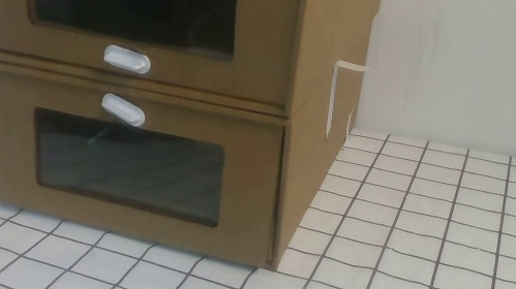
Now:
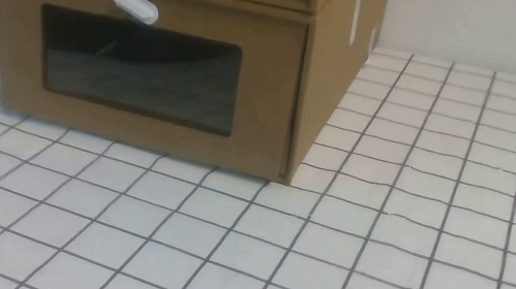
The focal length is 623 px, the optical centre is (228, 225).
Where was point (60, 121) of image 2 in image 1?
[54, 213]
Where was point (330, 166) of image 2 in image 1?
[314, 250]
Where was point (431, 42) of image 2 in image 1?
[406, 123]
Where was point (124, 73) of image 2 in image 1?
[116, 169]
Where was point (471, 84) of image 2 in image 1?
[445, 162]
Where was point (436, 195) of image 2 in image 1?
[418, 277]
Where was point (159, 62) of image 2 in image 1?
[149, 159]
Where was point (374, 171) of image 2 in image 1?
[357, 254]
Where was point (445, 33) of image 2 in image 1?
[418, 114]
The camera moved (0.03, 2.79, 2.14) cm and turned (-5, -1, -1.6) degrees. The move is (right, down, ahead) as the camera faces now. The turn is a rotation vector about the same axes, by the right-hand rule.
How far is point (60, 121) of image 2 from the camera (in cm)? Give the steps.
Same point in image 1: (54, 213)
Lens distortion: small
Corrected for the turn = (54, 213) rotated by (5, 1, 1.6) degrees = (66, 154)
Shift in y = 154 - 121 = 33 px
Pixels from centre = 154 - 225 = -71 px
Depth = (focal length * move down - pixels from centre * move ahead) / shift = (623 * 2.79 - (-71) * 2.14) / 33 = (1738.17 - (-151.94)) / 33 = 1890.11 / 33 = 57.3 cm
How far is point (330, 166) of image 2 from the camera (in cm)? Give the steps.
Same point in image 1: (314, 250)
Lens distortion: small
Corrected for the turn = (314, 250) rotated by (5, 1, 1.6) degrees = (325, 198)
Shift in y = 198 - 166 = 32 px
Pixels from centre = 198 - 225 = -27 px
Depth = (focal length * move down - pixels from centre * move ahead) / shift = (623 * 2.79 - (-27) * 2.14) / 32 = (1738.17 - (-57.78)) / 32 = 1795.95 / 32 = 56.1 cm
